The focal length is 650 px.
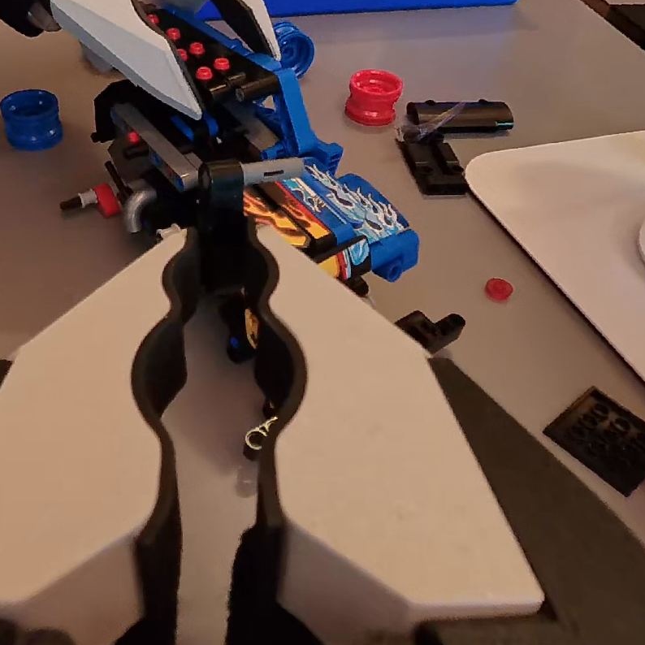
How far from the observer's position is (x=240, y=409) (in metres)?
0.239

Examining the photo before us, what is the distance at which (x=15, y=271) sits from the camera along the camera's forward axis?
10.57 inches

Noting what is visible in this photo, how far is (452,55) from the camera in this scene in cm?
46.6

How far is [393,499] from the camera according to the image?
0.077m

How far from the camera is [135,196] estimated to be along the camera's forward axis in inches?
10.16

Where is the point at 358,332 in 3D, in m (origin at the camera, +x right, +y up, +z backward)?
(0.005, -0.001, -0.102)

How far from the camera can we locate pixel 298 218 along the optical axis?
218 mm

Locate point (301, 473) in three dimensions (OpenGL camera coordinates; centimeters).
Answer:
(-0.3, -1.7, -7.8)

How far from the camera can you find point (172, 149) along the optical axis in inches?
9.45

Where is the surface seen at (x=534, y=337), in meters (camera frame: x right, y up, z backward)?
(0.084, -0.005, -0.286)

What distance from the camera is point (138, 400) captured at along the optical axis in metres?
0.085

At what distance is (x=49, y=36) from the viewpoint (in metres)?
0.421
